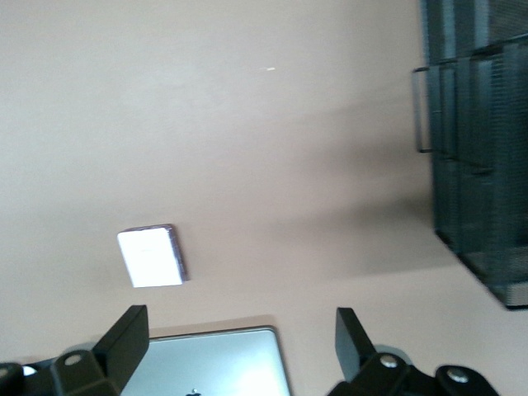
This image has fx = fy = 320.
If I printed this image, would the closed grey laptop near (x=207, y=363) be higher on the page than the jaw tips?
nope
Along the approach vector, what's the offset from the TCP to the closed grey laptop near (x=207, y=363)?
292 millimeters
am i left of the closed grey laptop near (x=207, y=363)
nope
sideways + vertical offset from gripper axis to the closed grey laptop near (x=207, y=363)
left 75 millimeters, then down 223 millimeters
